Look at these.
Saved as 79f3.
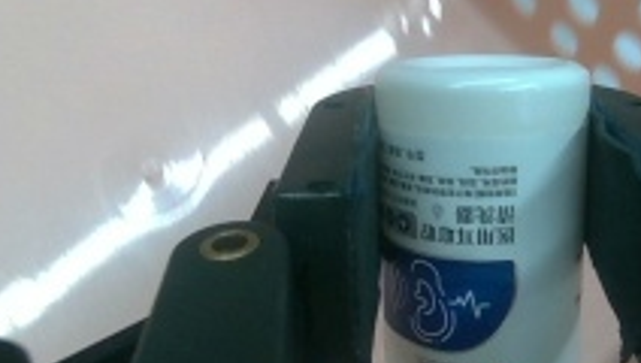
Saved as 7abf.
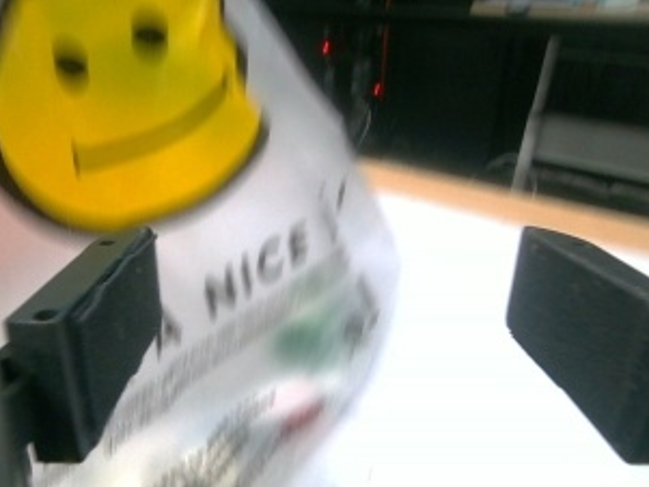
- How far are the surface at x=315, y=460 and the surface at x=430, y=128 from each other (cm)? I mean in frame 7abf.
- 181.8 cm
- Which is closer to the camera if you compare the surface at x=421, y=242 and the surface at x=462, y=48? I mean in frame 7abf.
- The surface at x=421, y=242
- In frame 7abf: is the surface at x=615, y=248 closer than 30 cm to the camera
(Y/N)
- N
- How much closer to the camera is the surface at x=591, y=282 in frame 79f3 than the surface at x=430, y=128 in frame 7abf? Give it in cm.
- 173.7 cm
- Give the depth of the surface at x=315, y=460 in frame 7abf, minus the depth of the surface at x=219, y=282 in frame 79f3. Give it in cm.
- 14.6 cm
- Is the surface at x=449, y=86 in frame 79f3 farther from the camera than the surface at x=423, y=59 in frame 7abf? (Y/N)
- N
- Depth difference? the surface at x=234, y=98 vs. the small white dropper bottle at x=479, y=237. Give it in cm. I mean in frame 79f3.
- 10.0 cm
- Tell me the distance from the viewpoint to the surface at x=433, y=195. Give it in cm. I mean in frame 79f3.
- 8.4 cm
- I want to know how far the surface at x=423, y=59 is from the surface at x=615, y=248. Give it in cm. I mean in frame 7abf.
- 161.3 cm
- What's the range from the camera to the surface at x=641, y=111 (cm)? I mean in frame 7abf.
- 140.8 cm
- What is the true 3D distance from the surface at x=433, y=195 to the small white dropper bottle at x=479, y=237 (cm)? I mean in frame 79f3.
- 0.8 cm
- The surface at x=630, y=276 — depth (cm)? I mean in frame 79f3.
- 7.8 cm
